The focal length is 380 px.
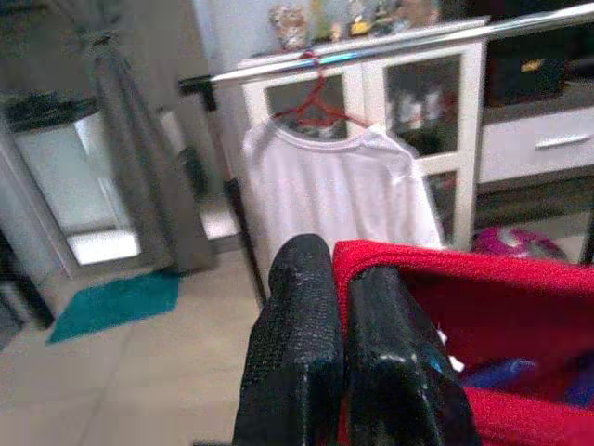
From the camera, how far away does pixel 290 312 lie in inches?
2.60

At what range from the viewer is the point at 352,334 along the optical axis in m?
0.065

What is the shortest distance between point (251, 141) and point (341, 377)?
67.8 centimetres

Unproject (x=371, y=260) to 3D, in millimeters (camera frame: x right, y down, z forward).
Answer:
(15, 8, 81)

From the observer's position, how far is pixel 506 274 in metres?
0.088

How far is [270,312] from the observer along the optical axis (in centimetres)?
7.1

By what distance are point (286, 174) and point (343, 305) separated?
62.8cm

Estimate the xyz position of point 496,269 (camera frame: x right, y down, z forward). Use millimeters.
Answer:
(45, 11, 88)

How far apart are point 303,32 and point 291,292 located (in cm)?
137.7

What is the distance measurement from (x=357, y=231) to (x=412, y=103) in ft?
2.270

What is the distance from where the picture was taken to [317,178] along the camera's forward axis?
2.157ft

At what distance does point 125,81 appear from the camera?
121.4 centimetres

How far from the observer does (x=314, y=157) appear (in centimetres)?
64.3

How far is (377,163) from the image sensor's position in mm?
576

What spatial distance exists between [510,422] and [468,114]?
122.6cm

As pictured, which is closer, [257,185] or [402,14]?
[257,185]

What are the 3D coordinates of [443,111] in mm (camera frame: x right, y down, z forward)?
(444, -354, 1191)

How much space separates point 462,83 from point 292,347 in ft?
4.045

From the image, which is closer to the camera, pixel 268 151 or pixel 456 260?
pixel 456 260

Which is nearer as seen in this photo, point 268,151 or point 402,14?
point 268,151

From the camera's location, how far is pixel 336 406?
0.062 m

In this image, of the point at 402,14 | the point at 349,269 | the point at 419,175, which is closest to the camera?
the point at 349,269

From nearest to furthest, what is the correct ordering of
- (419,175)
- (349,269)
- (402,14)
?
(349,269) → (419,175) → (402,14)
